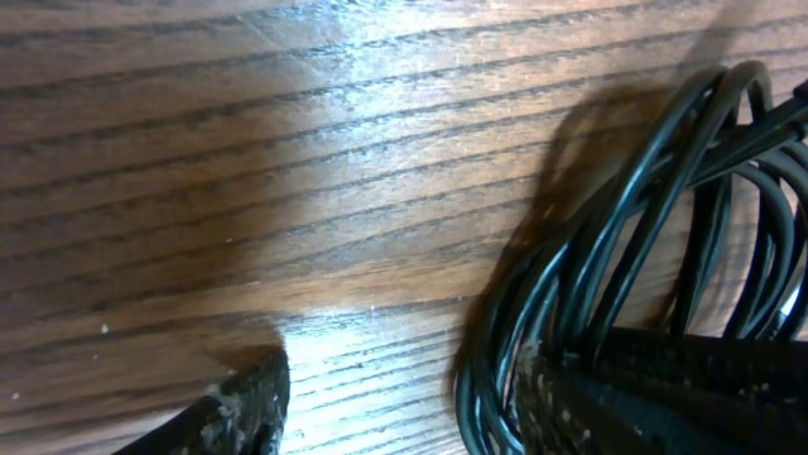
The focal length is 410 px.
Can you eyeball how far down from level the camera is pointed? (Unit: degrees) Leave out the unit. 63
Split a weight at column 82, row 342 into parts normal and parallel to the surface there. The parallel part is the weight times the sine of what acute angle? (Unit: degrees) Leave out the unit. 0
